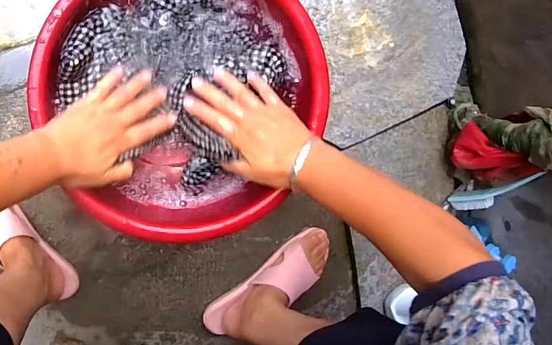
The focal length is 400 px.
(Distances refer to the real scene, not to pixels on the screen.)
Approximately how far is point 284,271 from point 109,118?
377mm

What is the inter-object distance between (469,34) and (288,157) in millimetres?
508

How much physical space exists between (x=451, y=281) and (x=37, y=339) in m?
0.686

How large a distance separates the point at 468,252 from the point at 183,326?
0.528 meters

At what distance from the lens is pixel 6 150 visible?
0.288m

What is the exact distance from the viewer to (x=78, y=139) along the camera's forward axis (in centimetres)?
37.3

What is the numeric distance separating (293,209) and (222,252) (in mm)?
137

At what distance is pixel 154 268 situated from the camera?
61.6 centimetres

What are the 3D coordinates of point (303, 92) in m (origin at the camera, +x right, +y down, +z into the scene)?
(0.040, -0.106, 0.527)

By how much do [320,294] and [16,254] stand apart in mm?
541

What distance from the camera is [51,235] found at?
1.813 feet

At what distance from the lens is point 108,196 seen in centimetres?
48.8

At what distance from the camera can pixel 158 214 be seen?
52.9 centimetres

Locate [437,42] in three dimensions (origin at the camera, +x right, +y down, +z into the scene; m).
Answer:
(0.314, -0.225, 0.665)

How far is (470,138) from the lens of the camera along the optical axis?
0.636 metres

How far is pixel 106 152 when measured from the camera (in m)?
0.397

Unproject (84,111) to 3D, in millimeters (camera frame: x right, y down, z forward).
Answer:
(-208, -66, 392)

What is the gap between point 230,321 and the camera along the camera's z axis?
634 mm
